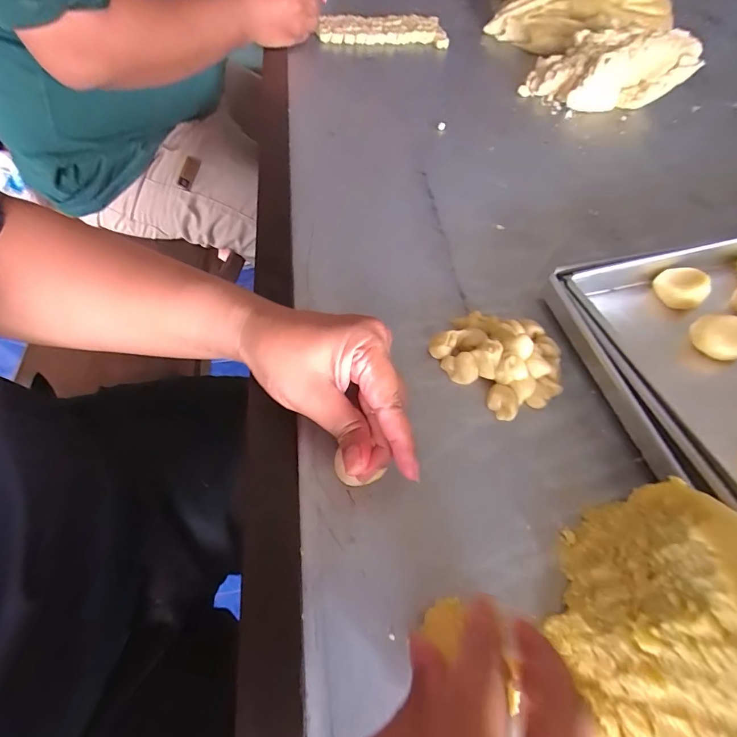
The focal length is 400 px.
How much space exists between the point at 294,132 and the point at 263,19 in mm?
213

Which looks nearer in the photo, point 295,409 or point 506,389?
point 295,409

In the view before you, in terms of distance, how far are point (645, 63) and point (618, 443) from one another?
1.726ft

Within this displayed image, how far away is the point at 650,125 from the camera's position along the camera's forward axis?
1.861 ft

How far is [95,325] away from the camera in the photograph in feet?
0.917

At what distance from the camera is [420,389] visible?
1.051 feet

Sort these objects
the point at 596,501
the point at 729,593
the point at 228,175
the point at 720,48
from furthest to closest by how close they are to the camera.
the point at 720,48 → the point at 228,175 → the point at 596,501 → the point at 729,593

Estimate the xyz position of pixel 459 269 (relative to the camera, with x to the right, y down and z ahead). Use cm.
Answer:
(8.7, -9.5, 38.4)

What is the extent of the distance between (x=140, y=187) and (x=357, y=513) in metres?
0.645

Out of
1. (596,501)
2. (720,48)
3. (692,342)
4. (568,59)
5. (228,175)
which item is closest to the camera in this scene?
(596,501)

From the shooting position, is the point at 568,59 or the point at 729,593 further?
the point at 568,59

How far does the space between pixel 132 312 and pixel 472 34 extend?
0.787 meters

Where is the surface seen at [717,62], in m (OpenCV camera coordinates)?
(0.648, -0.568, 0.744)

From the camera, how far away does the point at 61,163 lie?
588 mm

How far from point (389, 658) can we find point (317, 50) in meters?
0.786

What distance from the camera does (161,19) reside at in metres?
0.462

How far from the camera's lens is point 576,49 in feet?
1.811

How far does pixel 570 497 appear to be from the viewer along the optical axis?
0.915 feet

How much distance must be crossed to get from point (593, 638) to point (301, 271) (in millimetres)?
352

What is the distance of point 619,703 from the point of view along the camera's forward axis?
20.0 centimetres

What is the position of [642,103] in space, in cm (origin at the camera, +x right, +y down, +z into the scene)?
(37.3, -36.1, 54.7)

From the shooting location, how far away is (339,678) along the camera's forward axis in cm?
22.1

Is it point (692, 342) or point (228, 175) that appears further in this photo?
point (228, 175)
